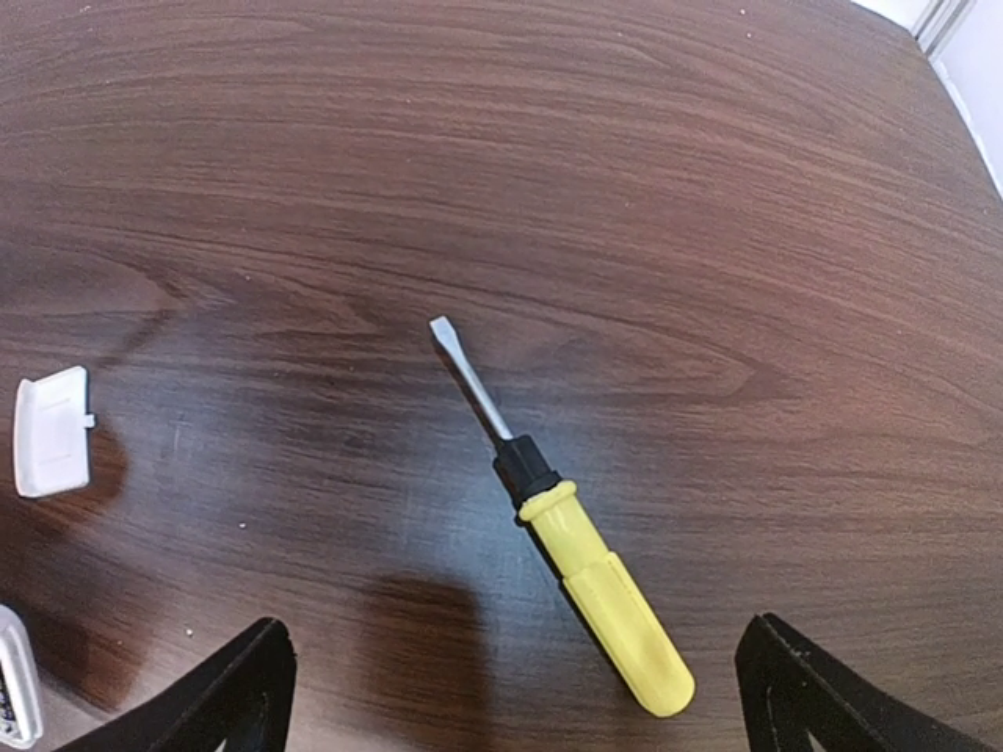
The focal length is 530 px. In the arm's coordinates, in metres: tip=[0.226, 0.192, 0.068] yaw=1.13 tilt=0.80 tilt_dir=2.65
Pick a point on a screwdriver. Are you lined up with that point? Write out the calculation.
Screwdriver: at (601, 586)
Going straight down, the gripper lands at: (506, 628)
Error right in the image ~ 0.026 m
Error up in the image ~ 0.012 m
Image right, in the arm's axes = (cos(yaw), sin(yaw)) = (cos(1.13), sin(1.13)) = (0.427, 0.904)
Image up, in the arm's axes = (-sin(yaw), cos(yaw)) = (-0.904, 0.427)
Move = error right * image right + error up * image up = 0.026 * (0.427, 0.904) + 0.012 * (-0.904, 0.427) = (0.000, 0.029) m
Target = tip + move = (0.226, 0.192) + (0.000, 0.029) = (0.226, 0.221) m
Length of the move = sqrt(0.000**2 + 0.029**2) = 0.029 m
Lined up (within 0.02 m)? 0.029 >= 0.02, so no
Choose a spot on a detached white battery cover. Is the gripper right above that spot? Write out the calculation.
Detached white battery cover: at (54, 422)
Going straight down, the gripper lands at: (506, 628)
Error right in the image ~ -0.179 m
Error up in the image ~ 0.058 m
Image right, in the arm's axes = (cos(yaw), sin(yaw)) = (cos(1.13), sin(1.13)) = (0.427, 0.904)
Image up, in the arm's axes = (-sin(yaw), cos(yaw)) = (-0.904, 0.427)
Move = error right * image right + error up * image up = -0.179 * (0.427, 0.904) + 0.058 * (-0.904, 0.427) = (-0.129, -0.137) m
Target = tip + move = (0.226, 0.192) + (-0.129, -0.137) = (0.097, 0.055) m
Length of the move = sqrt((-0.129)**2 + (-0.137)**2) = 0.188 m
Lined up (within 0.02 m)? 0.188 >= 0.02, so no
